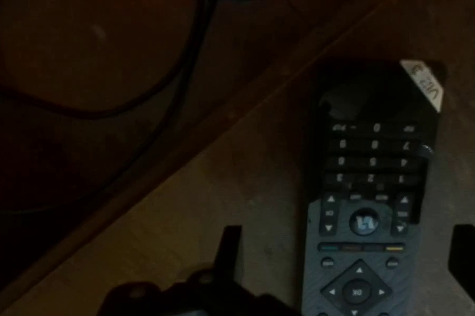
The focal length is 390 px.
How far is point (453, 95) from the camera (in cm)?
18.5
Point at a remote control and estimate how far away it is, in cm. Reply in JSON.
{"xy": [380, 96], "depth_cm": 15.6}
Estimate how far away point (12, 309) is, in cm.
21.3
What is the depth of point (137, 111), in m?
0.31
